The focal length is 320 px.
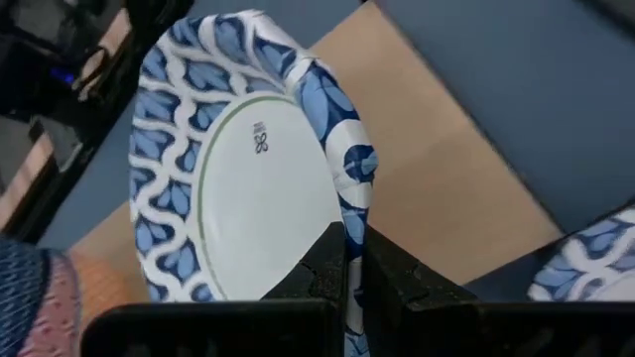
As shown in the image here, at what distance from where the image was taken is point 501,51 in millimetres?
218

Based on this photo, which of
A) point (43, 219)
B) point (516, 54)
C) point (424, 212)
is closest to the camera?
point (424, 212)

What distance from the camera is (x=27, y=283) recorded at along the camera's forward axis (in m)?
0.192

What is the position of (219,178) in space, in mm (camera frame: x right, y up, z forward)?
(-53, 2, 169)

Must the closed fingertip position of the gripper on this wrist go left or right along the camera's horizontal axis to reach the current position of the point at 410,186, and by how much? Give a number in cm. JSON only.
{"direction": "right", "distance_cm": 4.1}

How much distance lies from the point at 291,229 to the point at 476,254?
0.092 metres

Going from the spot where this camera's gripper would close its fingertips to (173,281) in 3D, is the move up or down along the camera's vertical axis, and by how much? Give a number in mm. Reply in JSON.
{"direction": "down", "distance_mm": 34}

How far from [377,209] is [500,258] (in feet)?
0.220

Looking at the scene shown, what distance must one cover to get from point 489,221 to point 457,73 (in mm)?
121

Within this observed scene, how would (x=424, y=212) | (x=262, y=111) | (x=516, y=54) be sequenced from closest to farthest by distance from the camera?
(x=262, y=111) < (x=424, y=212) < (x=516, y=54)

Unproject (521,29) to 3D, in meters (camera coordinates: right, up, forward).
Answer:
(0.136, 0.103, 0.215)

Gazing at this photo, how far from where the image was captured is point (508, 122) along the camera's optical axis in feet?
0.664

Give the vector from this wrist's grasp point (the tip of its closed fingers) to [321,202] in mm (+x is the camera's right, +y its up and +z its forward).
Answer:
(-9, 11, 18)

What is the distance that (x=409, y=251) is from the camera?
174 millimetres

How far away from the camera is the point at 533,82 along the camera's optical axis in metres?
0.203

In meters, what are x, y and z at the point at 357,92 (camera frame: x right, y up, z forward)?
(0.025, 0.060, 0.216)

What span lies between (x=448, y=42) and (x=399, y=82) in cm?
7.1

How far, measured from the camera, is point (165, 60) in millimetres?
158

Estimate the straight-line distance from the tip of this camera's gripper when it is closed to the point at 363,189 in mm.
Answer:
30

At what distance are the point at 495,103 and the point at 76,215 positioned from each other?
542 millimetres

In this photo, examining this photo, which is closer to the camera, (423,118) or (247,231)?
(247,231)

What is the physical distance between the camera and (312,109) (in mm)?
94

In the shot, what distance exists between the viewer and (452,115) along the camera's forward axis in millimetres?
181

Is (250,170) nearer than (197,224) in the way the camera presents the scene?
Yes

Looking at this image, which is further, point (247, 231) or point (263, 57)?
point (247, 231)

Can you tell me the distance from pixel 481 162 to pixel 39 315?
26.8 cm

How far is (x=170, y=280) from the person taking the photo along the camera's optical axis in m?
0.172
